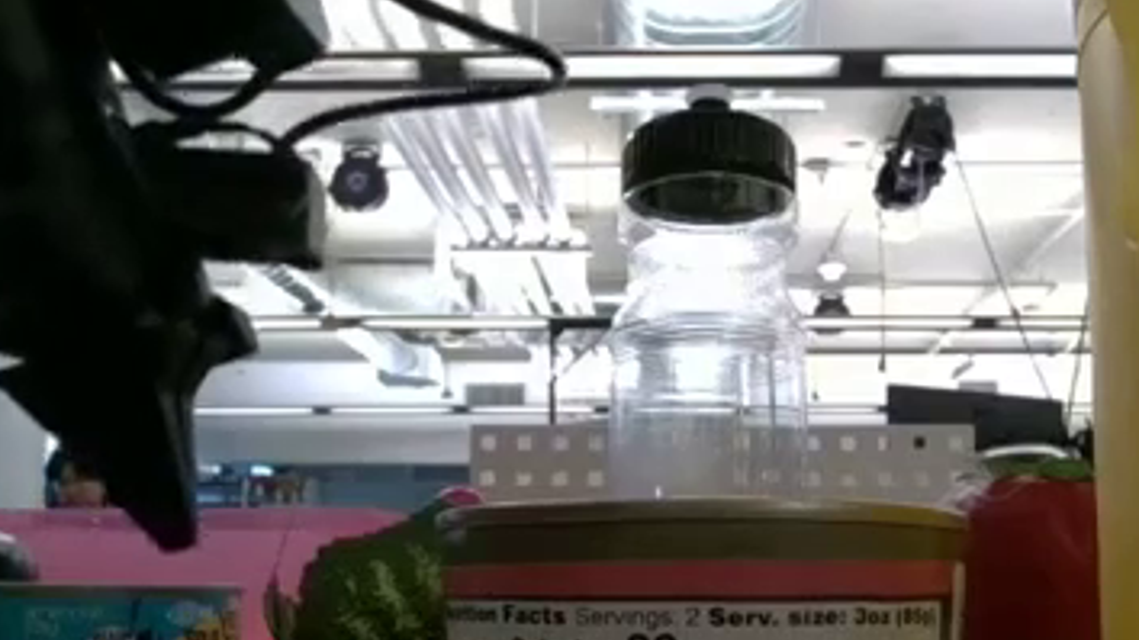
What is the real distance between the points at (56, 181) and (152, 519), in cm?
11.3
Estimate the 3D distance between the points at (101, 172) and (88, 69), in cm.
3.7
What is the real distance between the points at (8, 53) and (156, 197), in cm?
6.3
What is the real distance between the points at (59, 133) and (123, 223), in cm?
3.6
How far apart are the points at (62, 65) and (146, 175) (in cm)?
4.5
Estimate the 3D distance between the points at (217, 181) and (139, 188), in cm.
2.4
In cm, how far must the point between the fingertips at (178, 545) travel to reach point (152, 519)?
1.4
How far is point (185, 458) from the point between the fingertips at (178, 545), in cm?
3.1
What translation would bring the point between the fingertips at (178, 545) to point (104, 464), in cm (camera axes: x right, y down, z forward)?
-1.7, -2.8, -1.7
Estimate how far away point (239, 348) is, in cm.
43.0
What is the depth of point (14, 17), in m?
0.337
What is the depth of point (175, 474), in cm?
35.8
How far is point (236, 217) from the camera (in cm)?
34.8
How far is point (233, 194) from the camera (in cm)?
34.7
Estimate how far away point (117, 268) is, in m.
0.296
